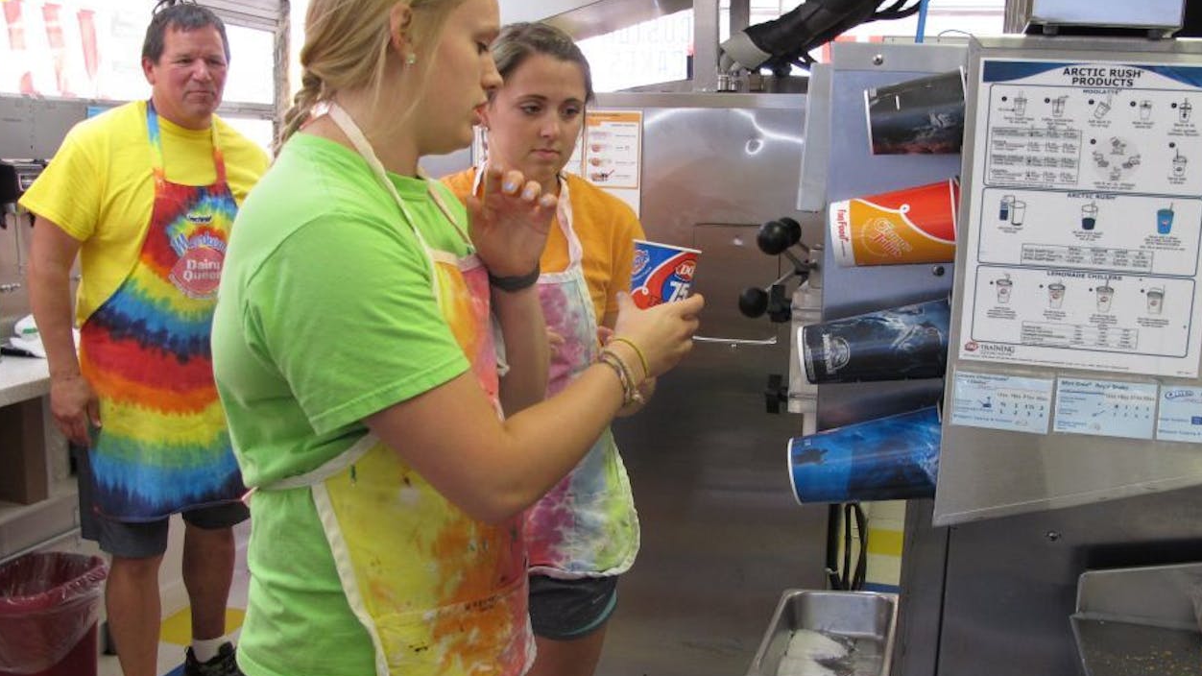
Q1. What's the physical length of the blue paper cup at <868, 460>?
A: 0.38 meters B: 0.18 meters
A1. B: 0.18 meters

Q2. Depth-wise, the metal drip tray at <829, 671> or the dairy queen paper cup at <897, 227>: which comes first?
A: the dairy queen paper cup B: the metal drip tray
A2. A: the dairy queen paper cup

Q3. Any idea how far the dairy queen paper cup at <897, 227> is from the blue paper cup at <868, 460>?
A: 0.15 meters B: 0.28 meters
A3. B: 0.28 meters

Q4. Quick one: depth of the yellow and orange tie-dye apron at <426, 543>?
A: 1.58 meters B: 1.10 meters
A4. A: 1.58 meters

